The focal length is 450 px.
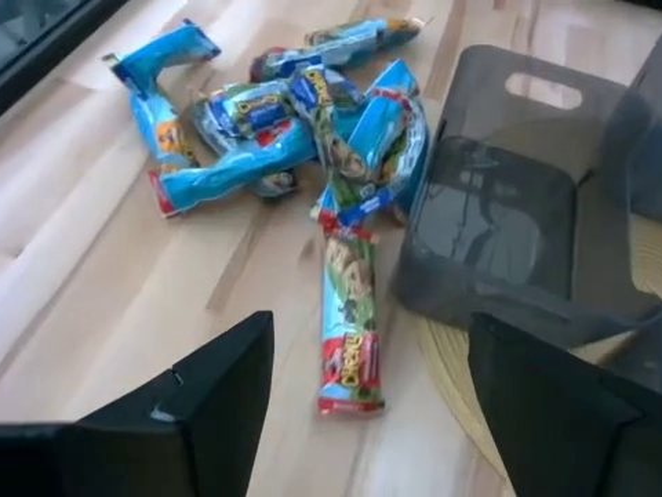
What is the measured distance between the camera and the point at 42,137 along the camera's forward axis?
0.351 m

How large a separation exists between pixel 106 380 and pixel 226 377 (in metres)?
0.227

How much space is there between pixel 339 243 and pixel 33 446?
266mm

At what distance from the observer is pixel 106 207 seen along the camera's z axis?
1.058ft

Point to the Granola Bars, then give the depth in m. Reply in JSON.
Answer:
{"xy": [286, 118], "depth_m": 0.333}

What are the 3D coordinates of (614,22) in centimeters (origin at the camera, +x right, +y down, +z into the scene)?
(32.8, -26.1, 51.4)

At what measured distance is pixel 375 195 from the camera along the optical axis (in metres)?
0.313

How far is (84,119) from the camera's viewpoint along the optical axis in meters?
0.365

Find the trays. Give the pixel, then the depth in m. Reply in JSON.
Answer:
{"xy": [534, 207], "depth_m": 0.353}

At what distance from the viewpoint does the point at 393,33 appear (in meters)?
0.434

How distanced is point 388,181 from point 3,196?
27.8 cm

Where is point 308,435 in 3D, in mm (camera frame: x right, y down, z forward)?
(-13, 107, 254)

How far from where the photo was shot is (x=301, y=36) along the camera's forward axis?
0.450 metres

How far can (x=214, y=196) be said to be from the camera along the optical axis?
0.313 meters

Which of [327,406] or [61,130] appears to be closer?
[327,406]

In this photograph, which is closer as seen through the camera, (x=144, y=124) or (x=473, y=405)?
(x=473, y=405)

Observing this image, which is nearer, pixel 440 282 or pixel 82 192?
pixel 440 282

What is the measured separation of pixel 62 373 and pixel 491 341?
260mm

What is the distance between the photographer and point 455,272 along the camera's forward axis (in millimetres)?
237
